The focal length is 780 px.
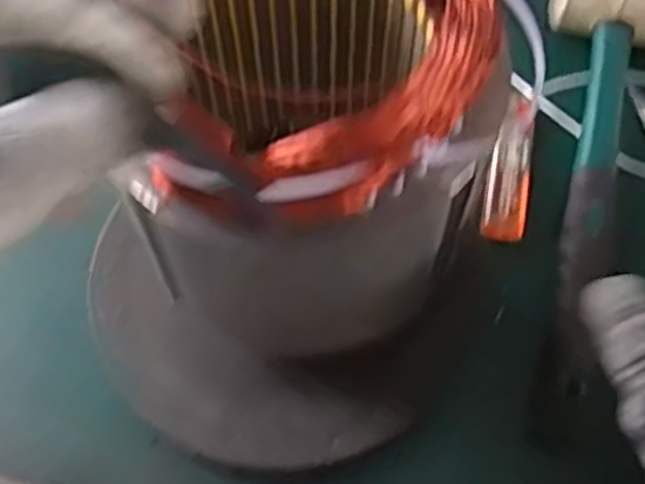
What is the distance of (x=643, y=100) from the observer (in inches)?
18.41

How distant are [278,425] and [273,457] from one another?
0.60 inches

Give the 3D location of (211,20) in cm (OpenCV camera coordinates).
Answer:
(-4.6, -9.1, 32.8)

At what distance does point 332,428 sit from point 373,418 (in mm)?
20

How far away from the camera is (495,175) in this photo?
0.429 m

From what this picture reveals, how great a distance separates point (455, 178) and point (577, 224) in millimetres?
151

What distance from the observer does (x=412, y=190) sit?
0.271m

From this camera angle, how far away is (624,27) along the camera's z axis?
455 millimetres

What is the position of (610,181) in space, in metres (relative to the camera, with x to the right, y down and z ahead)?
(0.150, -0.031, 0.412)

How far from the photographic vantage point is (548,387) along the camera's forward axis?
37.3 cm

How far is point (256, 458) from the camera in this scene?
35.7 centimetres

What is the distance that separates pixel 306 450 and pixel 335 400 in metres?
0.029

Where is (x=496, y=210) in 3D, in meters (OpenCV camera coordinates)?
(0.094, -0.017, 0.424)

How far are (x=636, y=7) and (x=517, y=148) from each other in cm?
10.6

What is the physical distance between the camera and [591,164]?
41.3cm

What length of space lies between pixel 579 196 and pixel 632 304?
140 mm

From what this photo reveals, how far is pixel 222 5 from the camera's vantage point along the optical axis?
0.327 m

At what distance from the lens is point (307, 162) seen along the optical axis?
24.7cm
